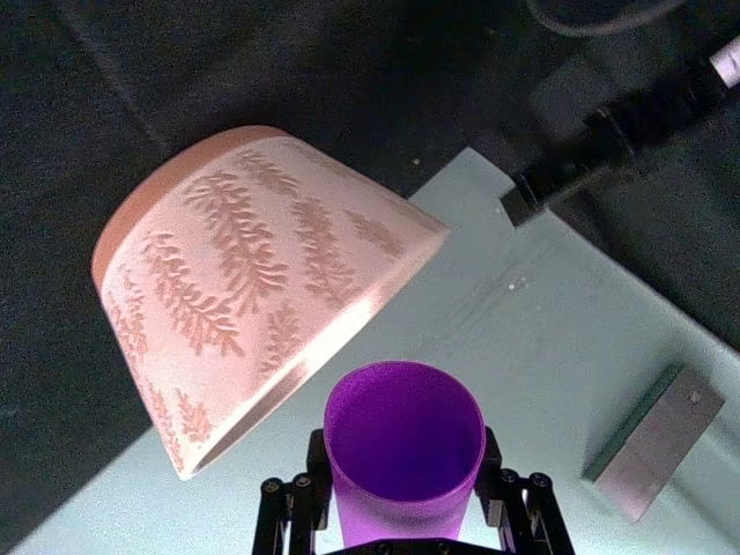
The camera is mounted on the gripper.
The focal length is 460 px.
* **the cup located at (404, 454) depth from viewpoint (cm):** 17.1
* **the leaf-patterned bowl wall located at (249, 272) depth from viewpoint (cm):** 12.6
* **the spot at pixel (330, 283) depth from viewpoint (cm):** 12.3
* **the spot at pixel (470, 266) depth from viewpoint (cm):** 80.2
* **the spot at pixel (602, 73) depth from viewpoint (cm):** 68.8
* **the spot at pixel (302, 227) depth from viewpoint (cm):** 13.2
